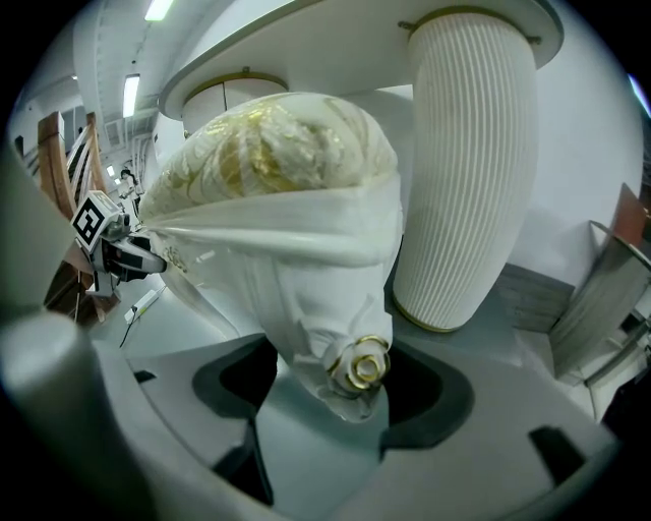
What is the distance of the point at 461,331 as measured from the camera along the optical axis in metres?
0.352

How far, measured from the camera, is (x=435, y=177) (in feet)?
0.757

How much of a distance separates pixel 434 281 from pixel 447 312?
0.333 feet

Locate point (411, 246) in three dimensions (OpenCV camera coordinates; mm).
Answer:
(204, -29, 350)

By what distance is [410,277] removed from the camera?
371mm

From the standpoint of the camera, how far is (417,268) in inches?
13.51

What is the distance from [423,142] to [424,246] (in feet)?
0.713

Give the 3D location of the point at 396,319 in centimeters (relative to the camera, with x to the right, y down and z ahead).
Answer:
(20.9, 18.7, 43.4)

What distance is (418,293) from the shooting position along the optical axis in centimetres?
35.6

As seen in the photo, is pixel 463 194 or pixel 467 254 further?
pixel 467 254

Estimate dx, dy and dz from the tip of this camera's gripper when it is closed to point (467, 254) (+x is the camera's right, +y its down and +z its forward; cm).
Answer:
(27.9, -6.0, 13.4)

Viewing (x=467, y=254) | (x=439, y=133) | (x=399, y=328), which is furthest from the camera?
(x=399, y=328)

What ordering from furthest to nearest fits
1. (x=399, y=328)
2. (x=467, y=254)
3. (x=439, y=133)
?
(x=399, y=328) → (x=467, y=254) → (x=439, y=133)

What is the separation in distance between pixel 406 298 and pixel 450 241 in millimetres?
207

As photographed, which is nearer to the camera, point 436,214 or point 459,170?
point 459,170

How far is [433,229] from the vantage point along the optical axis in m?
0.274

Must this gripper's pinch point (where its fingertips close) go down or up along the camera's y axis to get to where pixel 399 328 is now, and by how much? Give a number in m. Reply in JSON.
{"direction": "down", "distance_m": 0.153}

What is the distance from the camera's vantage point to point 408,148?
0.515m

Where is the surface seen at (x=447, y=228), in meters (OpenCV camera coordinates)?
(0.227, -0.058, 0.249)

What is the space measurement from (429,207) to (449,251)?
0.322 ft

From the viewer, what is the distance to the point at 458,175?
0.194 meters

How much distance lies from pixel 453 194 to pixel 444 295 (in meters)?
0.225

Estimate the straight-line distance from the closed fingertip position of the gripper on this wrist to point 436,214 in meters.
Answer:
0.298

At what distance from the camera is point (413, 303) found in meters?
0.379

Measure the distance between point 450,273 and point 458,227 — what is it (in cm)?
10.2

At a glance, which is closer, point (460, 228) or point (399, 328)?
point (460, 228)
